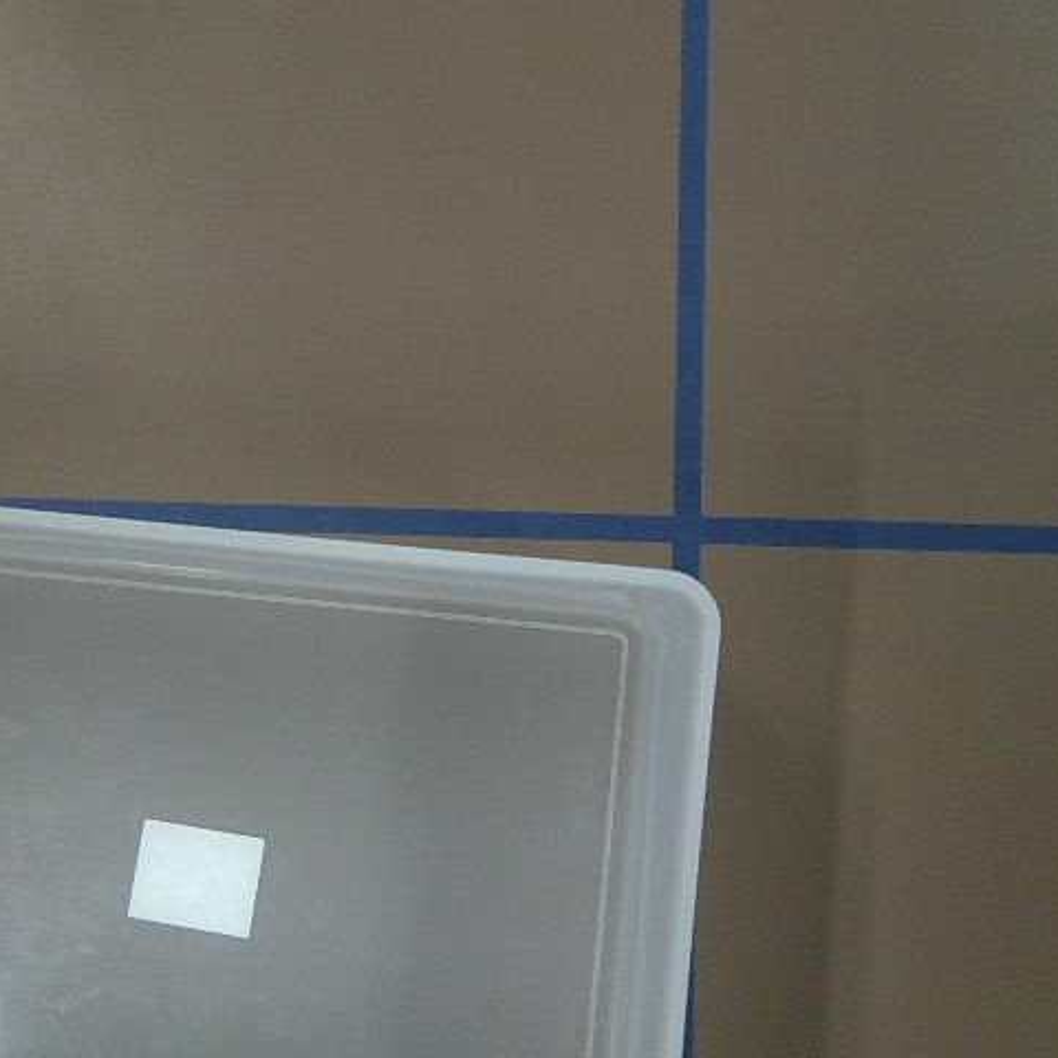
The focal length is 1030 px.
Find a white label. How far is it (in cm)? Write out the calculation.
Pixel: (199, 876)
Opposite edges: (136, 868), (256, 889)
Size in the image = √((256 - 136)² + (889 - 868)²) = 122 px
Physical size ≈ 4.4 cm
Distance from the camera = focal length × physical size / size in the image = 1030 × 4.4 / 122 = 37.1 cm
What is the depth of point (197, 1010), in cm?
36.5
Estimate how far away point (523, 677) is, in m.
0.370
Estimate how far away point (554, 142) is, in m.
0.389
